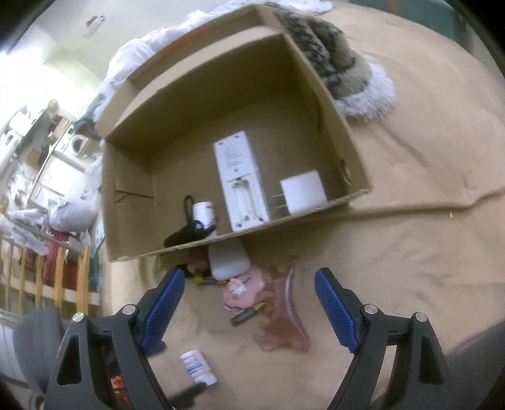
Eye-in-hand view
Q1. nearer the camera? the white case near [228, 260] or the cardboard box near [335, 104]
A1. That's the cardboard box.

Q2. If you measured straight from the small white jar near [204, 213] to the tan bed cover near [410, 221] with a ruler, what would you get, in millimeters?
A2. I get 239 millimeters.

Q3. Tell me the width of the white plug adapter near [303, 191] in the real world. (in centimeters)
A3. Around 4.2 centimeters, I'd say.

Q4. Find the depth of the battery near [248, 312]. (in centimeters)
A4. The camera is 19.1 centimeters from the battery near [248, 312].

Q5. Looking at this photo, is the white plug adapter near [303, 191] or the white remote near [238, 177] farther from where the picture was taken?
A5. The white remote.

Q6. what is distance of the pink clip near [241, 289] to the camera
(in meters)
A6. About 0.192 meters from the camera.

